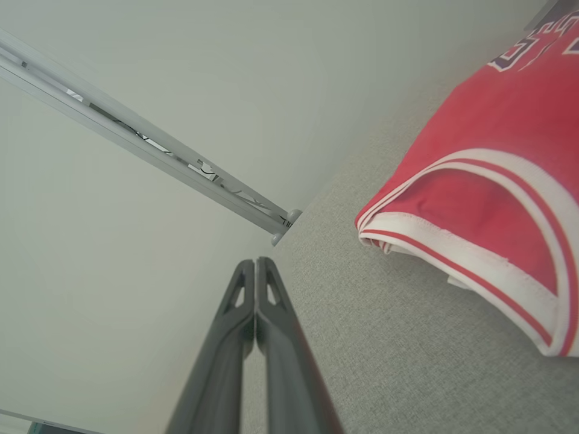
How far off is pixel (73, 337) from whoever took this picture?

Its depth is about 73.8 cm.

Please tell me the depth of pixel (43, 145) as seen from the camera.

I'd say 56.0 cm.

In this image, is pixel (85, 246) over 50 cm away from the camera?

yes

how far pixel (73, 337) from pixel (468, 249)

approx 95.2 cm

